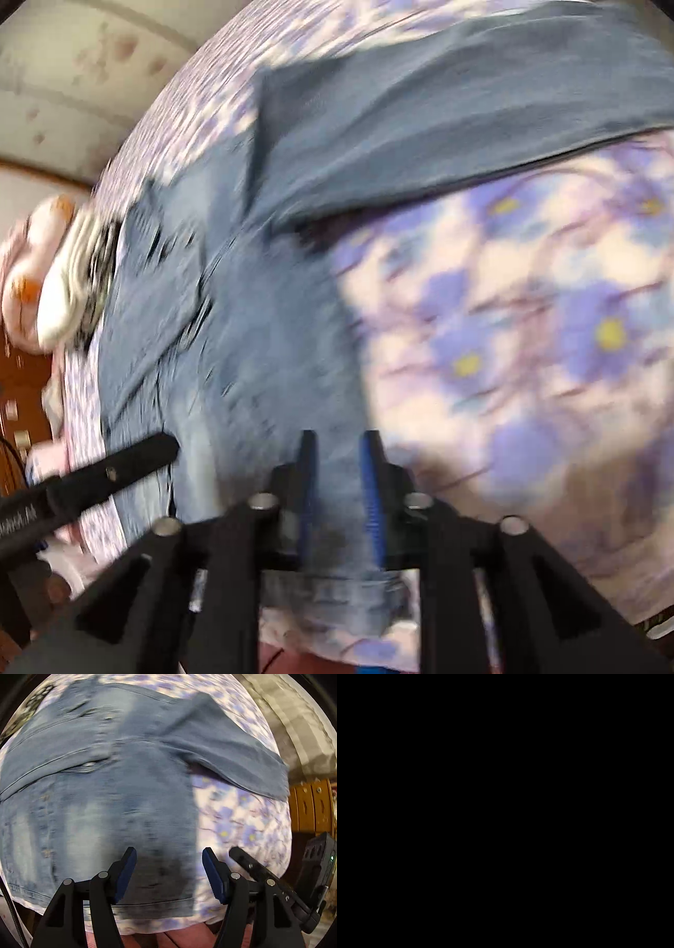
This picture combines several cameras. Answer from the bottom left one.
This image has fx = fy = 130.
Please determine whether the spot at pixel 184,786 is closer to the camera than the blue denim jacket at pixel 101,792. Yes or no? No.
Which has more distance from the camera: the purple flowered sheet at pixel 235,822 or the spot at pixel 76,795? The purple flowered sheet at pixel 235,822.
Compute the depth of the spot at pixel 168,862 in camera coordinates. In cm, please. About 20.7 centimetres.
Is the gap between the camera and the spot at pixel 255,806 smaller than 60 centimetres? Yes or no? Yes.
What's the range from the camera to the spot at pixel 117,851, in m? About 0.189 metres.
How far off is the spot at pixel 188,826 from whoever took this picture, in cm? About 22.1 centimetres.
